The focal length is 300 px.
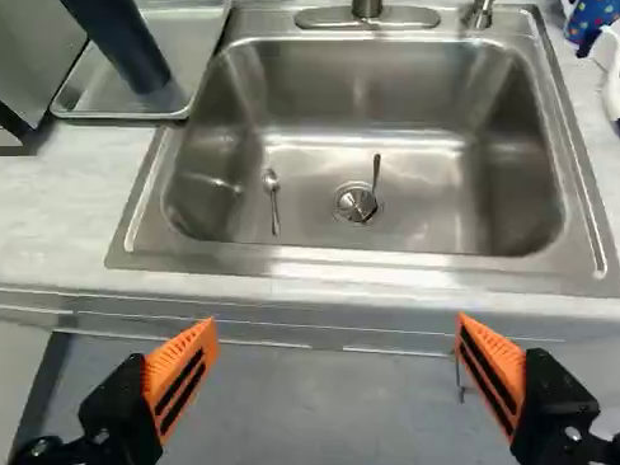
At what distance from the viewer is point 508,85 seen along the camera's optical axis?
1.750ft

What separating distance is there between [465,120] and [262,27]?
1.443 ft

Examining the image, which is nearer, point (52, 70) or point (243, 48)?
point (52, 70)

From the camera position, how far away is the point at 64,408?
1.16m

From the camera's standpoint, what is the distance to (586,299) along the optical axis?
32.0 centimetres

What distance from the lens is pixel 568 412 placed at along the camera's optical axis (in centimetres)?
9.5

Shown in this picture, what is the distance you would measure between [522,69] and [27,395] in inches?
69.90

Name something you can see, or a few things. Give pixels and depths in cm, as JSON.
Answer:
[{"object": "dark cup", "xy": [118, 29], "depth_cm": 46.1}, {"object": "small spoon", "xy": [273, 202], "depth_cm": 66.3}, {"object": "steel sink", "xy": [426, 244], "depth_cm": 58.3}, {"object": "metal tray", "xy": [206, 17], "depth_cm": 62.4}, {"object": "drain", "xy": [356, 205], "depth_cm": 64.4}]

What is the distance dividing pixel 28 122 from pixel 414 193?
0.66m

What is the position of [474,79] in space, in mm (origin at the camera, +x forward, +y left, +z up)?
(581, -316, 293)

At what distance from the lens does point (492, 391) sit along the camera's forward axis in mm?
129

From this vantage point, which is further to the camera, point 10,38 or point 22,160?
point 22,160

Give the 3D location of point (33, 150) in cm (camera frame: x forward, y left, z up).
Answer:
(52.3, 43.7, 12.8)

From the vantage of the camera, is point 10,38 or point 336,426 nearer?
point 10,38

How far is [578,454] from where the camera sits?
0.280ft

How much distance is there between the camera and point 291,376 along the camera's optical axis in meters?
1.12

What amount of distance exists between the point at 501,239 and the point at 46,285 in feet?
2.17

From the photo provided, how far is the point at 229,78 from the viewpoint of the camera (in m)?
0.59
